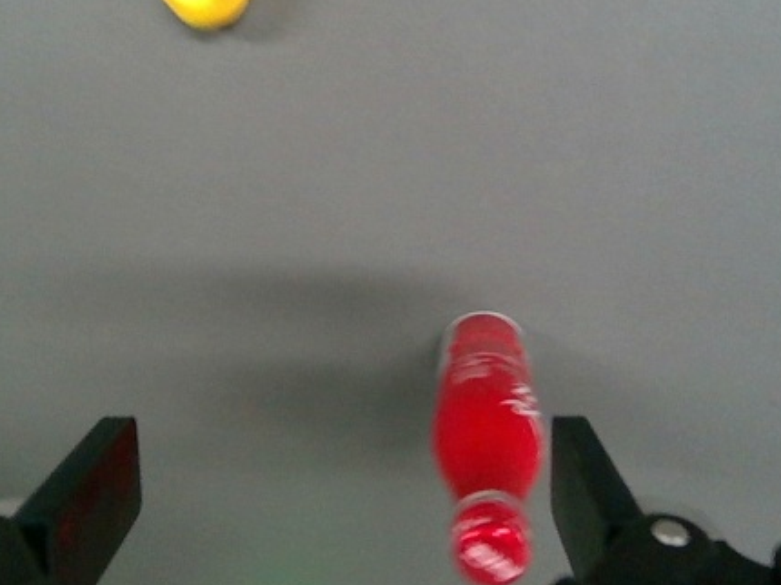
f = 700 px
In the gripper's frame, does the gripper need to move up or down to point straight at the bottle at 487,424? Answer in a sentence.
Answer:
For pointing at the bottle at 487,424, the required vertical shift in the gripper frame is down.
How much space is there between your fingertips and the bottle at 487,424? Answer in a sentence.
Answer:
From the fingertips, the distance to the bottle at 487,424 comes to 15.4 cm.
